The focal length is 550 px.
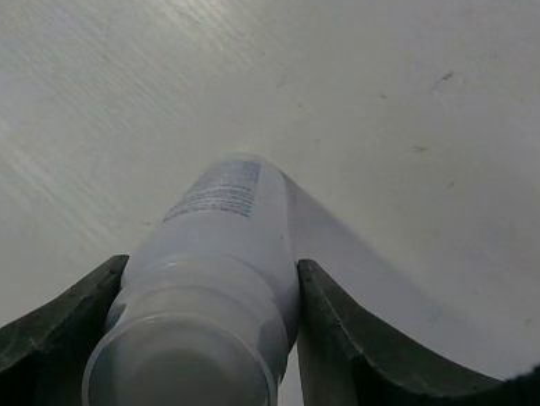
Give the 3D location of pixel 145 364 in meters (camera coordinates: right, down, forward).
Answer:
(-0.022, 0.028, 0.095)

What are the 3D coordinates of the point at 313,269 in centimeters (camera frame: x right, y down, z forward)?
(1.0, 1.6, 13.4)

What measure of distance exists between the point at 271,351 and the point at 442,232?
0.15m

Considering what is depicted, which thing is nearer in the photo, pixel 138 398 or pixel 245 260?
pixel 138 398

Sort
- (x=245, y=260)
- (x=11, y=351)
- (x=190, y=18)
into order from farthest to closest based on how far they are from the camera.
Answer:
1. (x=190, y=18)
2. (x=245, y=260)
3. (x=11, y=351)

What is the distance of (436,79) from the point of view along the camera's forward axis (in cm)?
22.5

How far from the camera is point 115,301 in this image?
0.11 metres

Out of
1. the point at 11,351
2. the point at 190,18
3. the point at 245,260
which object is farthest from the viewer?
the point at 190,18

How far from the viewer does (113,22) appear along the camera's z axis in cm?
22.8

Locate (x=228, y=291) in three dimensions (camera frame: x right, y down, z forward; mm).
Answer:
(-8, 17, 103)

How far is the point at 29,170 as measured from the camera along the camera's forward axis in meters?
0.24

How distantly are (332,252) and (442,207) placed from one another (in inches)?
1.96

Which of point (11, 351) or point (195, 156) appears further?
point (195, 156)

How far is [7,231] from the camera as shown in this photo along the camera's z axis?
251mm

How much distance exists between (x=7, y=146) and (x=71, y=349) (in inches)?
7.15

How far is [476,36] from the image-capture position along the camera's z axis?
22.0cm

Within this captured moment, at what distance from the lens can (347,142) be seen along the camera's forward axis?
0.761 feet

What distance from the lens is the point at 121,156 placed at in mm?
240

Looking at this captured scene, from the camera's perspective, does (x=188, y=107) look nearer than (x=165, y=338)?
No

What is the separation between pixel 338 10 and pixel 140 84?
0.09 metres

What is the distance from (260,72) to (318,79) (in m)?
0.02

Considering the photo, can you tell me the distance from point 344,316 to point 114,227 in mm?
169

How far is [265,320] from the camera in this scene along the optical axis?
0.342ft
